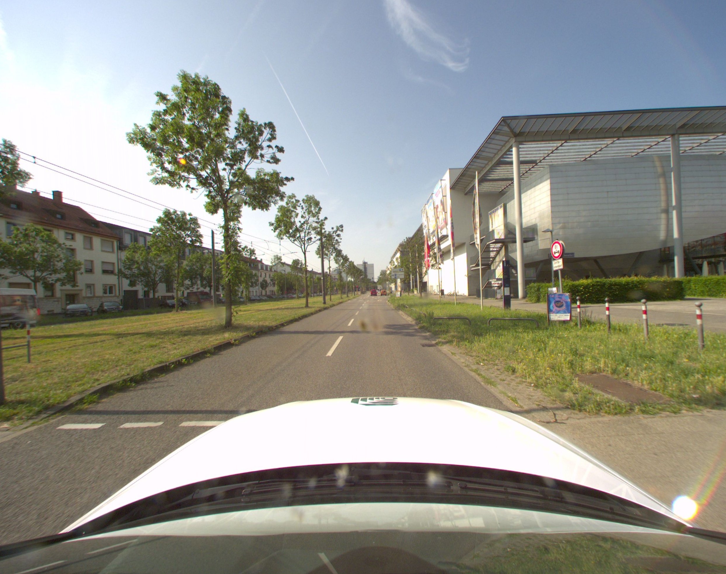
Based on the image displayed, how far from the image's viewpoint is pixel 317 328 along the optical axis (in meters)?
12.0

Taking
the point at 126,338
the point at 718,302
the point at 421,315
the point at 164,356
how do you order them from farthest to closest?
the point at 718,302 → the point at 421,315 → the point at 126,338 → the point at 164,356

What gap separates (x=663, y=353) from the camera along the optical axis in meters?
5.16

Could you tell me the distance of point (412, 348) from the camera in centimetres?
763

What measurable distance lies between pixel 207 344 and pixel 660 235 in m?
41.1

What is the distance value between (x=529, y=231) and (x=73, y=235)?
5492 centimetres

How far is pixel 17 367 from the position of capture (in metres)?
5.98

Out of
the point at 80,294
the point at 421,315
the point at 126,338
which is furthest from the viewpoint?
the point at 80,294

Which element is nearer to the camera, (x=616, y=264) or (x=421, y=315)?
(x=421, y=315)

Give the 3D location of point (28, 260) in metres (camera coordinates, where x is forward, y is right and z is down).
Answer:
(27.02, -30.68, -2.37)

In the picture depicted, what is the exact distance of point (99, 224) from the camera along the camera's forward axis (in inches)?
1690

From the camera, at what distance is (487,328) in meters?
9.11

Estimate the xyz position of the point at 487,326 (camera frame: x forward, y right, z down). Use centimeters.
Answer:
(980, 438, 137)

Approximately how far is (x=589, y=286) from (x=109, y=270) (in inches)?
2207

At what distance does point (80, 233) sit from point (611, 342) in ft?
173

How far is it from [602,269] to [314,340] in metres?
44.4

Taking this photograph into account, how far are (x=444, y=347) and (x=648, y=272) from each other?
5539cm

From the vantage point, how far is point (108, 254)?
41579mm

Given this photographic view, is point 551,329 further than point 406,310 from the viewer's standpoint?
No

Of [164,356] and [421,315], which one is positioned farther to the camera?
[421,315]

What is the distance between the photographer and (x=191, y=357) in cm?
648

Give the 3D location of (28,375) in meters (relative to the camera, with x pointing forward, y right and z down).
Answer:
(5.42, -6.17, 1.61)

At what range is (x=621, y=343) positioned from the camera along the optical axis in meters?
6.19
